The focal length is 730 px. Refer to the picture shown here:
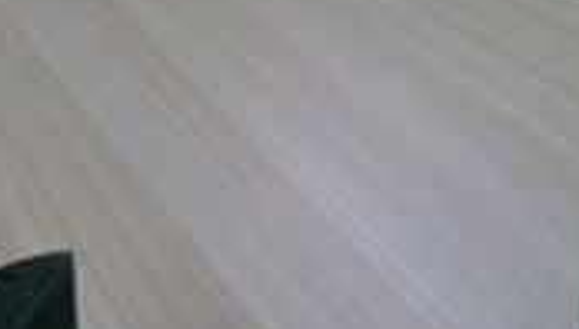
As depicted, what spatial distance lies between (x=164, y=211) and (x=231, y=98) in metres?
0.04

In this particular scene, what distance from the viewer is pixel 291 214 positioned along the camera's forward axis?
0.17 m

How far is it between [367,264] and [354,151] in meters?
0.03

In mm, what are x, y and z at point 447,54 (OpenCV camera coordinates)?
(42, -29, 198)

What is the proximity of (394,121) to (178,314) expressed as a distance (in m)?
0.07

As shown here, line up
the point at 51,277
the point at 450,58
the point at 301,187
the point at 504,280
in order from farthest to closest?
the point at 450,58
the point at 301,187
the point at 504,280
the point at 51,277

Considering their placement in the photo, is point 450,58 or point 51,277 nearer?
point 51,277

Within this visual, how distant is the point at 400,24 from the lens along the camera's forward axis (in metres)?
0.21

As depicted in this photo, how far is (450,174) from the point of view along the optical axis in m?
0.17

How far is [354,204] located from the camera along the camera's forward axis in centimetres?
17.0

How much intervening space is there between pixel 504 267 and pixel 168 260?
0.245 feet

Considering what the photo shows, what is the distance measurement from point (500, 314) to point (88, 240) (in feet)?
0.31

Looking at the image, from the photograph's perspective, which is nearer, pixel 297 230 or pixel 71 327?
pixel 71 327

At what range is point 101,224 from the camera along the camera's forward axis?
0.572 ft

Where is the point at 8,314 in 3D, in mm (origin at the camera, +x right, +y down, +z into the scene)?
(-31, 16, 76)

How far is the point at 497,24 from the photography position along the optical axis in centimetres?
20.4

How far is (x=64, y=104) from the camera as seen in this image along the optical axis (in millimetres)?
203

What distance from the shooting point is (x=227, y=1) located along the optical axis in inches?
8.80

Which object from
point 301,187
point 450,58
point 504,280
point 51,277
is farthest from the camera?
point 450,58

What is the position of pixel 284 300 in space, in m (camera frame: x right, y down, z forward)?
(-0.001, 0.030, 0.156)

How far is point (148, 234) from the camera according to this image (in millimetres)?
171

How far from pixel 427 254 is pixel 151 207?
0.220 ft

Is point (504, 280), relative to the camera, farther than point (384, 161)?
No
